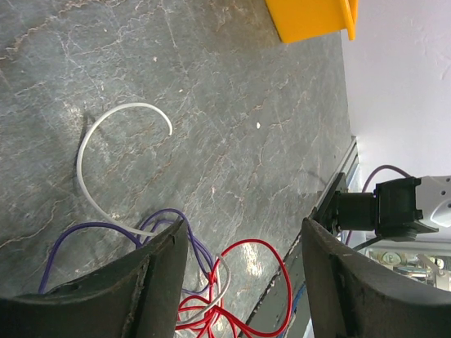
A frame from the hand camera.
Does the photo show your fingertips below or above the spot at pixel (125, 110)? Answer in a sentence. In the photo, the fingertips are below the spot at pixel (125, 110).
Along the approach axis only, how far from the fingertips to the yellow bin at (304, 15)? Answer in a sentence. The approach-axis offset between the TCP and the yellow bin at (304, 15) is 257 mm.
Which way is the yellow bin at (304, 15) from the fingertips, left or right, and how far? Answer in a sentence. The lateral offset of the yellow bin at (304, 15) from the gripper fingertips is 60 mm to the right.
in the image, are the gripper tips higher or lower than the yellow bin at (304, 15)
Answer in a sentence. In the image, the gripper tips appear lower than the yellow bin at (304, 15).
